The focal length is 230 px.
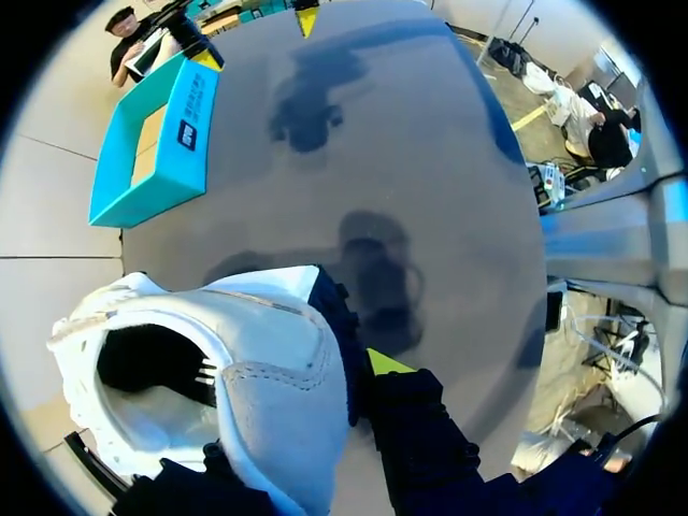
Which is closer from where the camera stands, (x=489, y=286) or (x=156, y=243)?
(x=489, y=286)

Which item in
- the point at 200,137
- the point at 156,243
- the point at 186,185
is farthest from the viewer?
the point at 156,243

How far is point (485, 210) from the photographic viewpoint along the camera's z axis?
33.1 cm

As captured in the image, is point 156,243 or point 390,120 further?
point 156,243

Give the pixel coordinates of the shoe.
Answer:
[247, 387]

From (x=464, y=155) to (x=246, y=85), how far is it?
0.486m

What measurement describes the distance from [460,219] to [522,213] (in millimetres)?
149

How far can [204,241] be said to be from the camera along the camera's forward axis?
0.371 meters

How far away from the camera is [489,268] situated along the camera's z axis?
331 millimetres

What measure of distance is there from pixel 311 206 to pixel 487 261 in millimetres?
311

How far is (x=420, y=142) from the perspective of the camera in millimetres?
338

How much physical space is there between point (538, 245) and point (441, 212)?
0.227m

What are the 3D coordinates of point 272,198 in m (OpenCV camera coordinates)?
(-0.117, -0.109, 0.360)

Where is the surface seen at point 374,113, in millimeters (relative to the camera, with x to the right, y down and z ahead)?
(59, -271, 344)

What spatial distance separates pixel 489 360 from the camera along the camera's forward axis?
33.2cm

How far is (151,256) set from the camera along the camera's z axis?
386mm

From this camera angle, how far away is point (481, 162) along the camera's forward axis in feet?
1.079

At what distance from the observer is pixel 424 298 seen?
34.2 cm
